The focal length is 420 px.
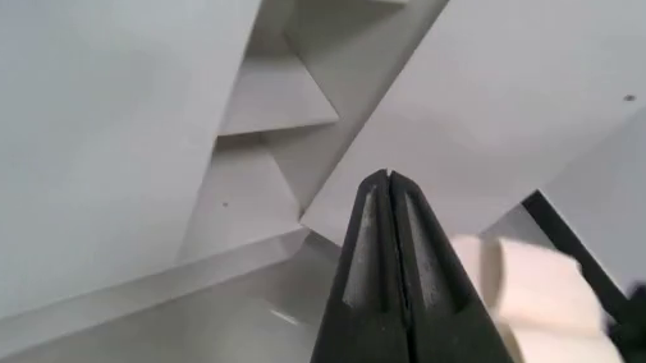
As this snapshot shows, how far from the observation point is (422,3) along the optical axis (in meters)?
0.387

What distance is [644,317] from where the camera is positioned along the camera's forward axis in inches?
13.28

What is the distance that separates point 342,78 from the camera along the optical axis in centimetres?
49.0

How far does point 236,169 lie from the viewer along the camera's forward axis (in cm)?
59.5

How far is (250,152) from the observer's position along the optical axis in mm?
625

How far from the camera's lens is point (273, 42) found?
52.9 cm

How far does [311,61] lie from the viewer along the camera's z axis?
1.704 feet

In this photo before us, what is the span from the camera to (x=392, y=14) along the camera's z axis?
1.371 ft

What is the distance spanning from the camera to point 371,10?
0.437m
